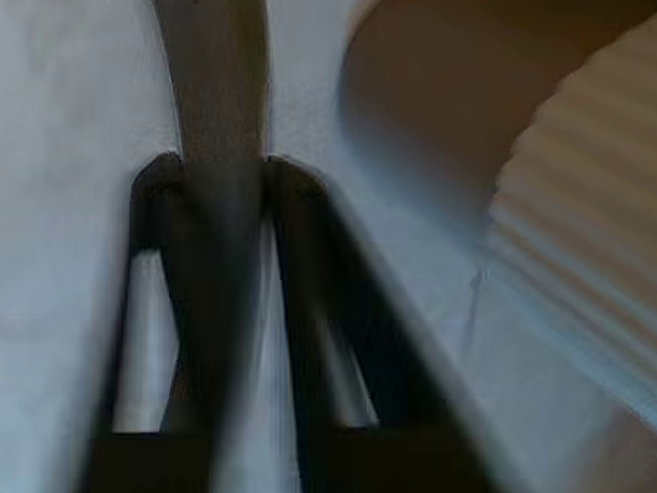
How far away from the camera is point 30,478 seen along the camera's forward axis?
36.8 cm

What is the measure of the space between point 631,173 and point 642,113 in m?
0.016

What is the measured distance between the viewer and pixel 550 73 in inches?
9.46

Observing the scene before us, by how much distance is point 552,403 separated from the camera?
1.910ft

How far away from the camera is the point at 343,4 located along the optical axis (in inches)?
13.05

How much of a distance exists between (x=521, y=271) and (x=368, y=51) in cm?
10.4

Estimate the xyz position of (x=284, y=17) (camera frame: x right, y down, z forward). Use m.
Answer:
(-0.019, -0.095, 0.328)

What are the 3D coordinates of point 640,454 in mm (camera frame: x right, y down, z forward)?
(232, 158, 668)

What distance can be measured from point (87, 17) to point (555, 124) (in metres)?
0.163

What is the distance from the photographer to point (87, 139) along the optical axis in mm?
300

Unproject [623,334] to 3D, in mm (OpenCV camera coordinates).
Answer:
(75, 23, 227)

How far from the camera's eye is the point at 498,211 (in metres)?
0.254

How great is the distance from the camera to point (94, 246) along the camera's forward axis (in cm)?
32.6

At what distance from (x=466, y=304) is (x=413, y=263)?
0.209ft

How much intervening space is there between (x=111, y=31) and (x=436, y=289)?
0.251m

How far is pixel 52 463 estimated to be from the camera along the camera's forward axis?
0.371 metres

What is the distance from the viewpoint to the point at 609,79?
0.227 meters
